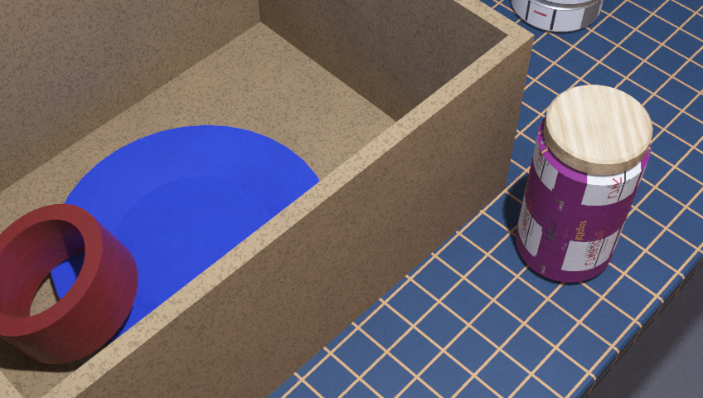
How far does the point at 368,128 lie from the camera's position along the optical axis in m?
0.802

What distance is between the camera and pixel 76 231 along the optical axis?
2.205 feet

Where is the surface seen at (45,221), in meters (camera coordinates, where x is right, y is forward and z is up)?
(-0.217, 0.667, -0.016)

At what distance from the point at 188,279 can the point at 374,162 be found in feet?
0.705

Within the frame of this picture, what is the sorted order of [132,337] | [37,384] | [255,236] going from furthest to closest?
1. [37,384]
2. [255,236]
3. [132,337]

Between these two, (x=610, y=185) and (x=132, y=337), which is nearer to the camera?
(x=132, y=337)

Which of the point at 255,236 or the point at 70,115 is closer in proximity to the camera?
the point at 255,236

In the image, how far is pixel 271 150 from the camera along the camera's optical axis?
77.2cm

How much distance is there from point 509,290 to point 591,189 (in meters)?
0.127

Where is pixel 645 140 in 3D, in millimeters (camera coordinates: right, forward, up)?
(189, 604, 38)

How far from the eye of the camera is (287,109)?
2.677ft

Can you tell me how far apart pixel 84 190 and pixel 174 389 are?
0.256m

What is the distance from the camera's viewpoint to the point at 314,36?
0.823 m

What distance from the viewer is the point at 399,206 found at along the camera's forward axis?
63.4 centimetres

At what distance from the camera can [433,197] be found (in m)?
0.667

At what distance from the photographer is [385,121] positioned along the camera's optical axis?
0.806 m

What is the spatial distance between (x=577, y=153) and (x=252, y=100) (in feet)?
1.072

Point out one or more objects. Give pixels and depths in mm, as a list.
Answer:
- jar (582, 182): 609 mm
